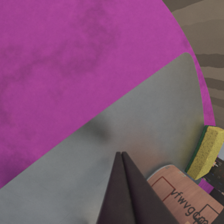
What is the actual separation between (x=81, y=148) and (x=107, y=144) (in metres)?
0.024

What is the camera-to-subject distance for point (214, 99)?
1.643 feet

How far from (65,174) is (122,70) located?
0.105m

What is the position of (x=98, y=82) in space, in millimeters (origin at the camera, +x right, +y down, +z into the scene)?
(-10, -22, 90)

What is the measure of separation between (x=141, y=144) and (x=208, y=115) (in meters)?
0.144

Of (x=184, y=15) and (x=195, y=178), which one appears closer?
(x=195, y=178)

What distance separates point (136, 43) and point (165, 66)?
0.122 ft

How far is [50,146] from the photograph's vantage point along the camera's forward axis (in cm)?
9.0

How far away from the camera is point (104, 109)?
3.84 inches

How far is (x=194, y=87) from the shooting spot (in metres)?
0.130

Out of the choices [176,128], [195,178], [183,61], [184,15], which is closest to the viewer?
[183,61]

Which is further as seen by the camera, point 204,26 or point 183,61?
point 204,26

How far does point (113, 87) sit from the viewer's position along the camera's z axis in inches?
3.75

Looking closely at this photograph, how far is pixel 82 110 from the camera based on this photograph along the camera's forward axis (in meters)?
0.092

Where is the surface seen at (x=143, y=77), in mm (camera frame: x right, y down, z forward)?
(28, -30, 102)

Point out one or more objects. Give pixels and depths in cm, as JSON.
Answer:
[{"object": "sponge", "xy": [205, 151], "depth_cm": 15.5}, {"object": "can", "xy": [187, 198], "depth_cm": 9.2}]

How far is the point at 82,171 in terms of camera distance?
0.348 ft

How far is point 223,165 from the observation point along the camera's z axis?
0.168 meters
